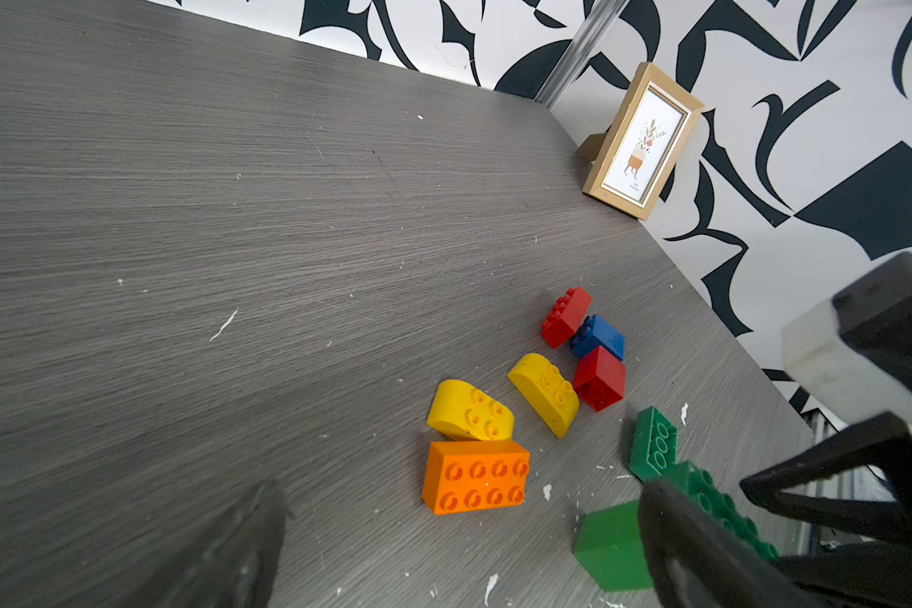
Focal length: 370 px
On which side, left or right, of the fingers is the orange brick at (474, 476)?
1: left 2: right
Answer:
2: right
Is the orange brick at (474, 476) beyond where the jaws end up after a 35 mm advance along their pointing direction?
1: No 2: Yes
Answer:
2: Yes
